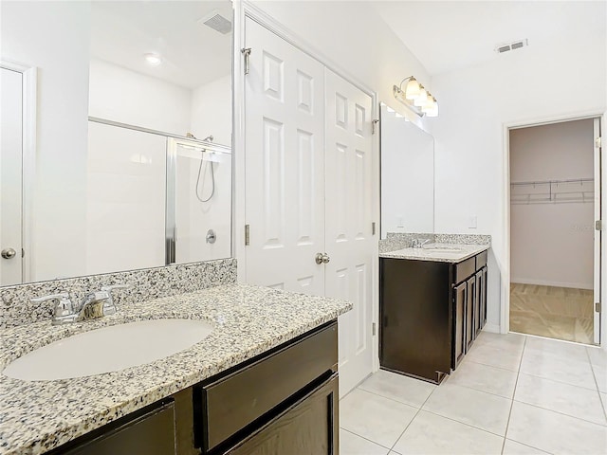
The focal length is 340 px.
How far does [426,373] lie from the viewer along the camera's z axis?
2.29 m

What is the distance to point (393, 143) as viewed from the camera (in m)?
2.73

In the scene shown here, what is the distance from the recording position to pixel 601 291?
2844mm

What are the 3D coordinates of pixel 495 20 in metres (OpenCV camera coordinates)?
(1.45, -1.57, 2.57)

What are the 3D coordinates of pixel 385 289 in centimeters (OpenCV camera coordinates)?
(59, 45, 245)

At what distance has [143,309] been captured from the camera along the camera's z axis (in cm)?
97

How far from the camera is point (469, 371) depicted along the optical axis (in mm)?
2418

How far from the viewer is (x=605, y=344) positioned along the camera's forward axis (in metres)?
2.75

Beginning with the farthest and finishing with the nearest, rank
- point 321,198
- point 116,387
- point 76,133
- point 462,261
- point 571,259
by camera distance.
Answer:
point 571,259 > point 462,261 > point 321,198 > point 76,133 > point 116,387

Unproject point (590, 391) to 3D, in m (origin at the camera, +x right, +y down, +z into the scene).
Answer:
(1.78, 1.01, 2.10)

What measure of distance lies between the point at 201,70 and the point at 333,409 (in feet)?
4.17

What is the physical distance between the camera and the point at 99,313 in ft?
2.91

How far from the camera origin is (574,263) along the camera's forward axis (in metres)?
4.89

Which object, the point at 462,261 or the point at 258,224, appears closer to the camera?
the point at 258,224

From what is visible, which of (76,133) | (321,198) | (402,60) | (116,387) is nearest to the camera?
(116,387)

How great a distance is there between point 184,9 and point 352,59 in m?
1.21

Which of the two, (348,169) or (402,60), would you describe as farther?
(402,60)

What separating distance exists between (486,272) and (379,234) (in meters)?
1.39

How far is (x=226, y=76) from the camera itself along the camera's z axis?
1362 millimetres

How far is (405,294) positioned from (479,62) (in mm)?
2461

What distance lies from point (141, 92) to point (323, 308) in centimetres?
91

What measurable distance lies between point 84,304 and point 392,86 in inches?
103

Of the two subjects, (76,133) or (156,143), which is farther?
(156,143)
